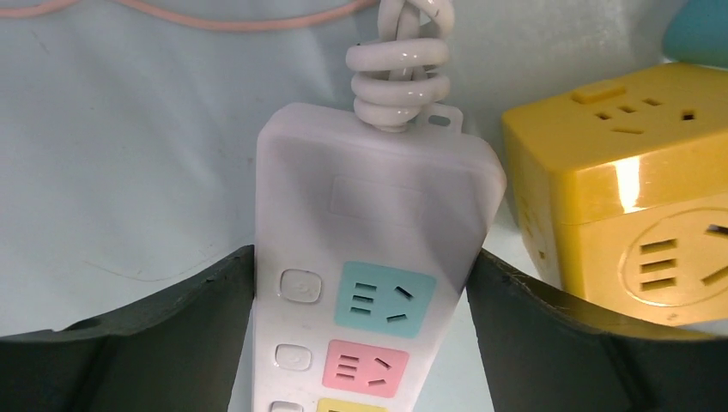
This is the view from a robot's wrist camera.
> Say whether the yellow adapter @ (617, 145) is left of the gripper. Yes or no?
no
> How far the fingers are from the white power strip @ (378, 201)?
0.045 m, roughly.
